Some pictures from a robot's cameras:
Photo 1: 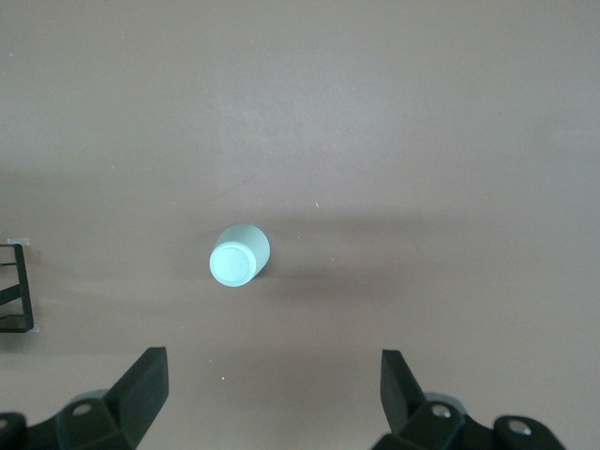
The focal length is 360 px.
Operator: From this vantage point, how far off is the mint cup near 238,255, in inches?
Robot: Depth: 16.7 inches.
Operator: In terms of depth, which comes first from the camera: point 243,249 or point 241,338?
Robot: Point 243,249 is in front.
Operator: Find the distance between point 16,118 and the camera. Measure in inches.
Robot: Around 19.3 inches.
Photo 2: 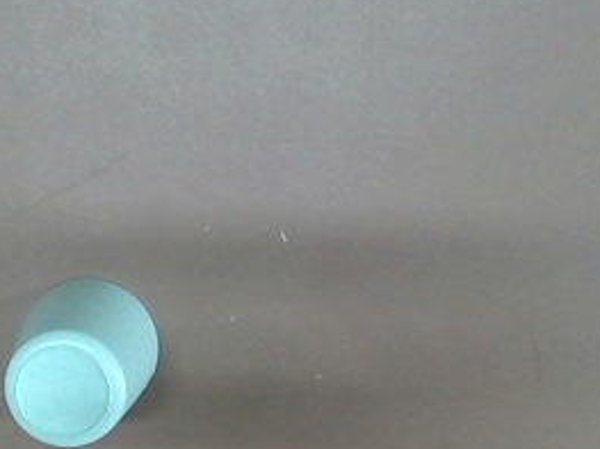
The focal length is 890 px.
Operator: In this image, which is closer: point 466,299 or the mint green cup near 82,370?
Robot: Pretty sure it's the mint green cup near 82,370.
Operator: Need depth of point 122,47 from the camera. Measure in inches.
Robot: Depth: 18.0 inches.
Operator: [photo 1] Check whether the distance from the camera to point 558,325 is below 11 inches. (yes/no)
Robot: No
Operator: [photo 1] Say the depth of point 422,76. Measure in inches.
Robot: The depth is 18.6 inches.
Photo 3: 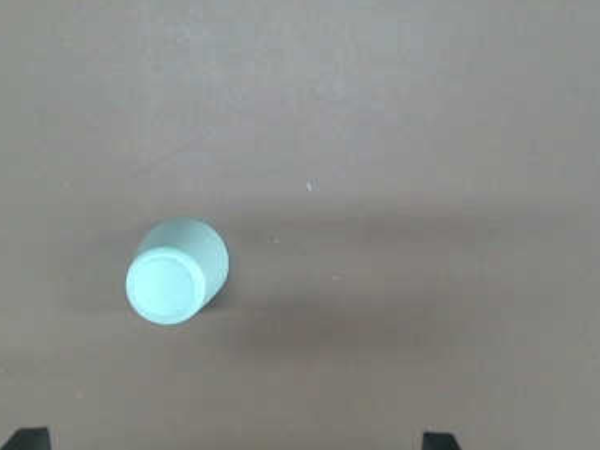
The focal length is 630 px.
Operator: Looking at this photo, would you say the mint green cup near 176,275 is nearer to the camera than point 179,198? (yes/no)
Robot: Yes
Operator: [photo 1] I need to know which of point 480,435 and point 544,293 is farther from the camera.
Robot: Point 544,293, by depth.
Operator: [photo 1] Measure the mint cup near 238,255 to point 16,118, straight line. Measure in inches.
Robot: Close to 14.5 inches.
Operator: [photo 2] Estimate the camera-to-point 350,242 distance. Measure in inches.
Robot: About 18.8 inches.
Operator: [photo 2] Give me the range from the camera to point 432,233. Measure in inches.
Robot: About 18.9 inches from the camera.
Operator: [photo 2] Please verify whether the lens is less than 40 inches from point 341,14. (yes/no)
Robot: Yes
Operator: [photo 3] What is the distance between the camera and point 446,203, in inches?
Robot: It's roughly 20.2 inches from the lens.
